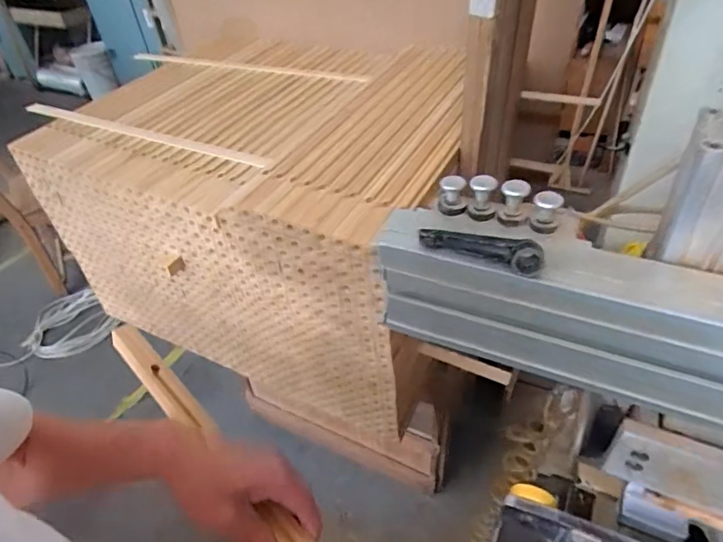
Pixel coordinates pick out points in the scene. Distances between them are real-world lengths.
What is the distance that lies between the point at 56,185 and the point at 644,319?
103.4 centimetres

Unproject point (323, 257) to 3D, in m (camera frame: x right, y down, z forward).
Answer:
(-0.049, -0.018, 0.649)

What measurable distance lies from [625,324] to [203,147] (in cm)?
75.8

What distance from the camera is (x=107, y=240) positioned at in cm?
101.1

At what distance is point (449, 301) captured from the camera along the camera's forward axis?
1.326 feet

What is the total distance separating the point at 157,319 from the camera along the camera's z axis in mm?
1143

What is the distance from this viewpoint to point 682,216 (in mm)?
334

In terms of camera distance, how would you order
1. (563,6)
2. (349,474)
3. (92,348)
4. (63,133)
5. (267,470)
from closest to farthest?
(267,470) → (563,6) → (63,133) → (349,474) → (92,348)

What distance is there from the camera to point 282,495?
1.363 ft

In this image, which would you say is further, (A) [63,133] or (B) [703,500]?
(A) [63,133]

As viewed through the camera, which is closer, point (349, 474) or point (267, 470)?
point (267, 470)

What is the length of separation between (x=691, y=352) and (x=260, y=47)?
1.284 metres

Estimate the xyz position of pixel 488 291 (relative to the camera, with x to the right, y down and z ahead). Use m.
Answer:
(0.095, 0.015, 0.375)

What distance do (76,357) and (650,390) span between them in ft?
7.760

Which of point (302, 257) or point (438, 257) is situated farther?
point (302, 257)

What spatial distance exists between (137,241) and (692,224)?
0.880 m

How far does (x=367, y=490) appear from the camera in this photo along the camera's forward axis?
151.6 cm

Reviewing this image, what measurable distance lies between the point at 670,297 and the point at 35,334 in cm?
259.3

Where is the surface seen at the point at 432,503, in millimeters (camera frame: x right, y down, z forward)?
(210, 689, 1480)

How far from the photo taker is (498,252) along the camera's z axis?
0.363m

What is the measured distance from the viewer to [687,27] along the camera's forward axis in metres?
0.532

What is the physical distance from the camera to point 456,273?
0.380 meters

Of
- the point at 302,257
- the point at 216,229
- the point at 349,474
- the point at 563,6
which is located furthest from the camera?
the point at 349,474
